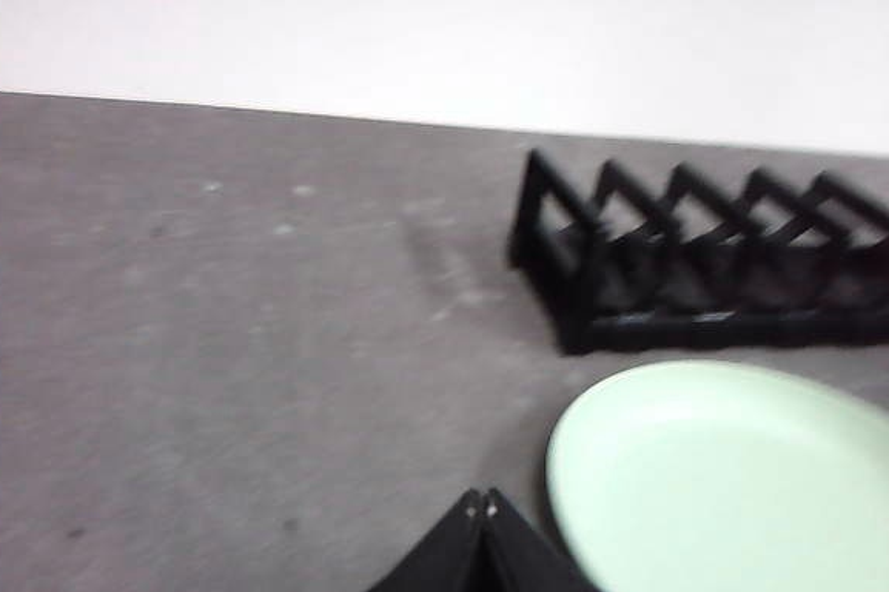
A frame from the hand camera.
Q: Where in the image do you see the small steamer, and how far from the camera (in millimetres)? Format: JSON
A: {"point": null, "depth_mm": null}
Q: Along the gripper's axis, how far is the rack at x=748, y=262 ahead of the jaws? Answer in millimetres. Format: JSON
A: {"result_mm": 369}
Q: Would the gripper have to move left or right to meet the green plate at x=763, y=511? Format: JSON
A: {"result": "right"}
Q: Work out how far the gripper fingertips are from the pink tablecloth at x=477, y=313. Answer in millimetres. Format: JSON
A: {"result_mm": null}
